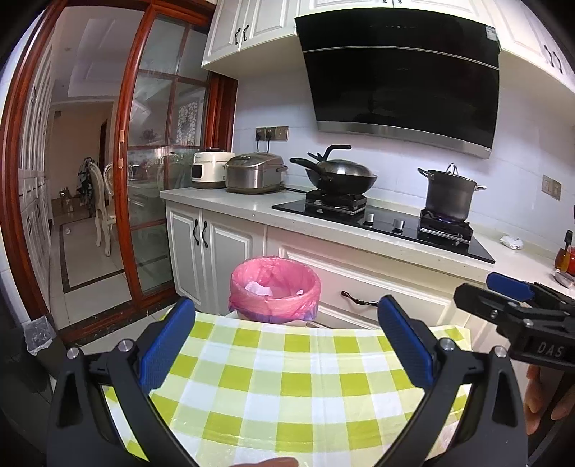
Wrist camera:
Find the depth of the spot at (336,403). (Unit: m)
0.299
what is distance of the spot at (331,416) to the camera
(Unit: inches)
10.8
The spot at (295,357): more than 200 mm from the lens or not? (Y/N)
Y
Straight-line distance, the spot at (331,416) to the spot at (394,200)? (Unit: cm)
101.6
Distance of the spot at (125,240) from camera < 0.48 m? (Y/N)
N
